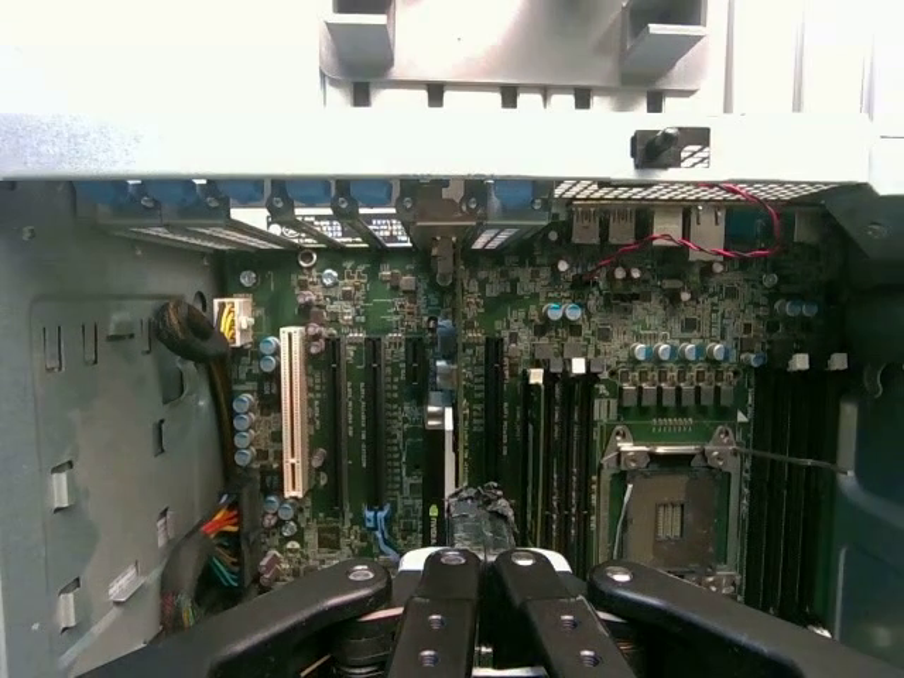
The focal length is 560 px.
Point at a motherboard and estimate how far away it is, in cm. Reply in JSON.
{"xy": [557, 380], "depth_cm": 28.3}
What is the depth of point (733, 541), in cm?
30.0
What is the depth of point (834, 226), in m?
0.287
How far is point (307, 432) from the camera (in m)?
0.289
